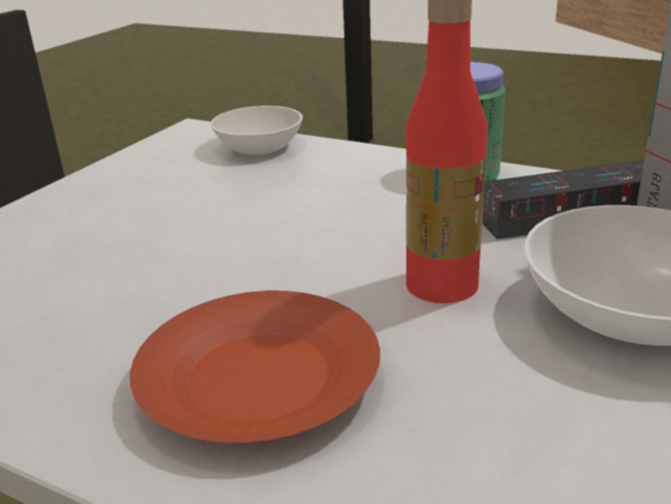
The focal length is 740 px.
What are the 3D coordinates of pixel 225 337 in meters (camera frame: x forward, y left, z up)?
(0.547, 0.082, -0.063)

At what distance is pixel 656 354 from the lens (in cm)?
51.5

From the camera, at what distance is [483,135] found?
1.746 ft

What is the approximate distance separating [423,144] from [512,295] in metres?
0.151

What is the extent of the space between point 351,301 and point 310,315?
0.169ft

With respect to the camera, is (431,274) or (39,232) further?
(39,232)

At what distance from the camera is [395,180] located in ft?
2.655

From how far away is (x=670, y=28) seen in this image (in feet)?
1.931

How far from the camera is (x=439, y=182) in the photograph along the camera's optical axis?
1.761 feet

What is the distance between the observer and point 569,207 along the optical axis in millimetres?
677

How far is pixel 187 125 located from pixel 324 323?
1.809 ft

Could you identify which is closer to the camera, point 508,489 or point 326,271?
point 508,489

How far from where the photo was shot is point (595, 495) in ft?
1.335

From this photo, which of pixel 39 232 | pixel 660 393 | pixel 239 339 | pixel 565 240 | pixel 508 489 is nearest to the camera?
pixel 508 489

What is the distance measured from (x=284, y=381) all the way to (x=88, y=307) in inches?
7.98

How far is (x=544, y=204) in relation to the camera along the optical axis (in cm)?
67.0

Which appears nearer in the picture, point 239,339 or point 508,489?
point 508,489

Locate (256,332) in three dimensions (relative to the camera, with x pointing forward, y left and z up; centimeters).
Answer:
(55.3, 6.0, -6.0)

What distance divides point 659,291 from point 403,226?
23.6cm

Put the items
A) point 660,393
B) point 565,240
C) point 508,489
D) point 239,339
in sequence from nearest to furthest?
point 508,489 < point 660,393 < point 239,339 < point 565,240

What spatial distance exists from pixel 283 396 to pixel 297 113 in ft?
1.665

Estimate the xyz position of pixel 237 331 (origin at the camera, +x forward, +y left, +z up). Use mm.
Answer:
(552, 73, -59)

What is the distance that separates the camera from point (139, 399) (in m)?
0.466
